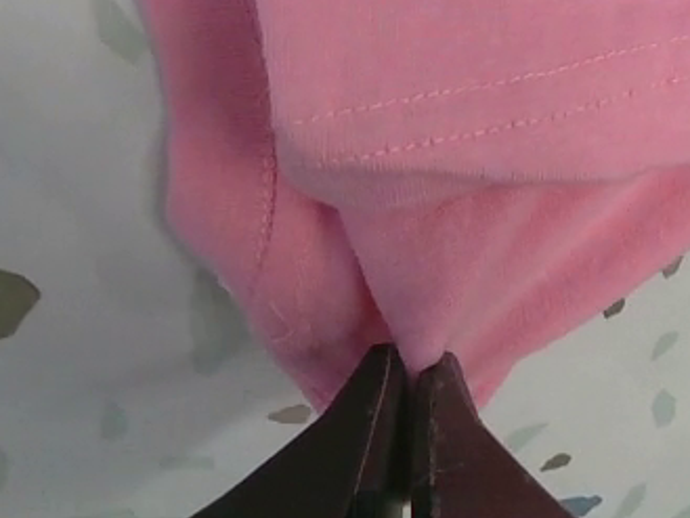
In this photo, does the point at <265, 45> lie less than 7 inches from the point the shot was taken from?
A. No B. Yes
B
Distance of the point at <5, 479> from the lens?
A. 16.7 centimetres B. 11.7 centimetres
A
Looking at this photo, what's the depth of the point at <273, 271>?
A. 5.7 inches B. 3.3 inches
A
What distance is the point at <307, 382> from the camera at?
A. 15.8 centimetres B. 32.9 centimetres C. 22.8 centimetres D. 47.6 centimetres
A
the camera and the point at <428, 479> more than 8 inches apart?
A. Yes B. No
B
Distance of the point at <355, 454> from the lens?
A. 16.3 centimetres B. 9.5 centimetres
B
